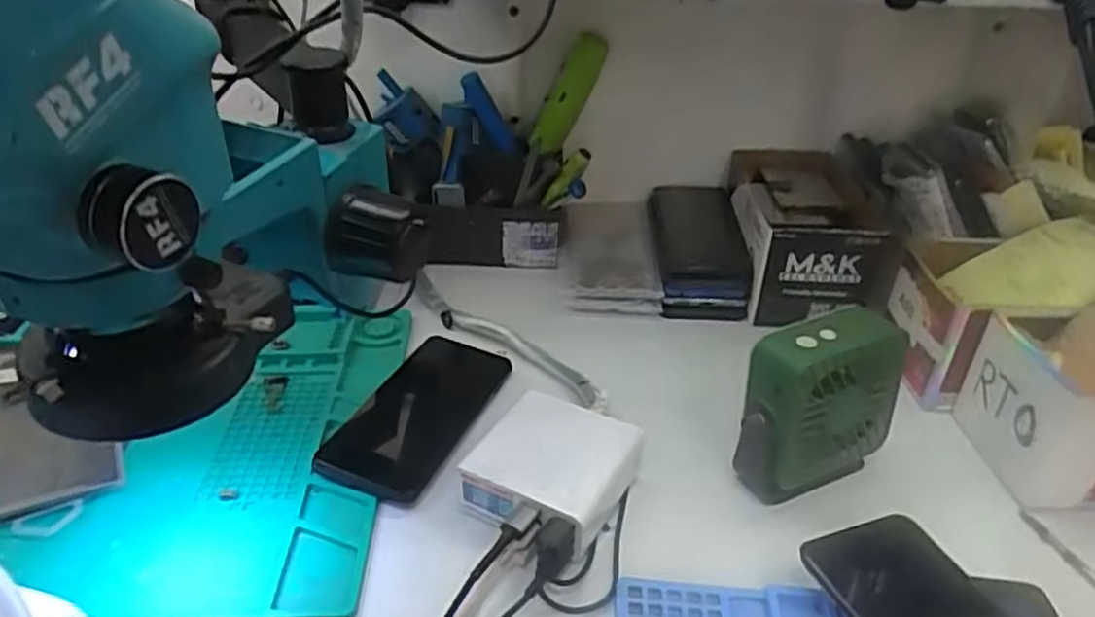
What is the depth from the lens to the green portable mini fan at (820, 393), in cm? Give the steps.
Opposite edges: (820, 316), (820, 487)
Real span across the line of sight ≈ 10.7 cm
Span in the image = 487 - 316 = 171 px
Focal length ≈ 750 px
Depth = focal length · real span / span in the image = 750 · 10.7 / 171 = 46.9 cm
